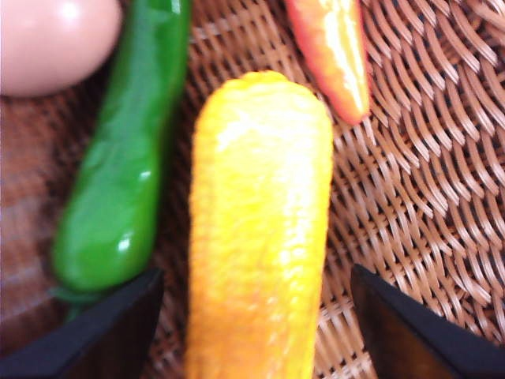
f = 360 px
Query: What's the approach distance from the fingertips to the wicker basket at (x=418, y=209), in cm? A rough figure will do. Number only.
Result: 4
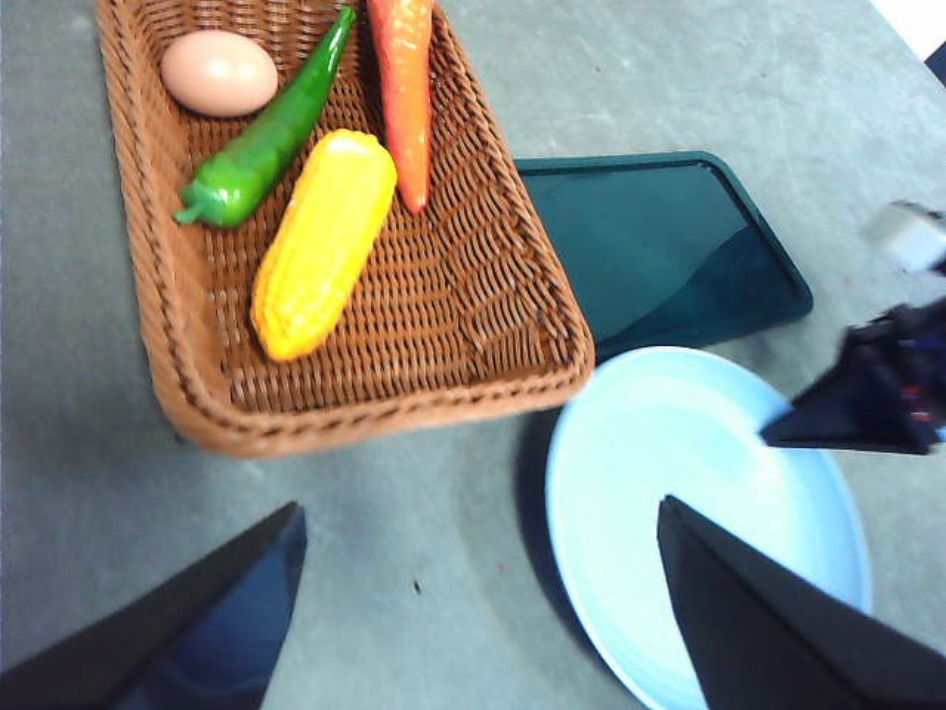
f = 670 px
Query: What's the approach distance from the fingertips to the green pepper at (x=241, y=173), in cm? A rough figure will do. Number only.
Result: 23
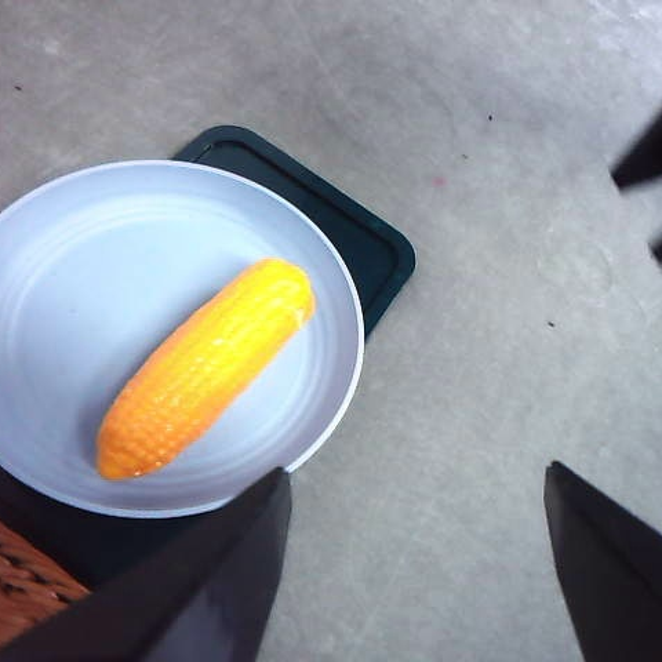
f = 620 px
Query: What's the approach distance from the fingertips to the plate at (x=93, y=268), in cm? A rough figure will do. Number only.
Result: 24
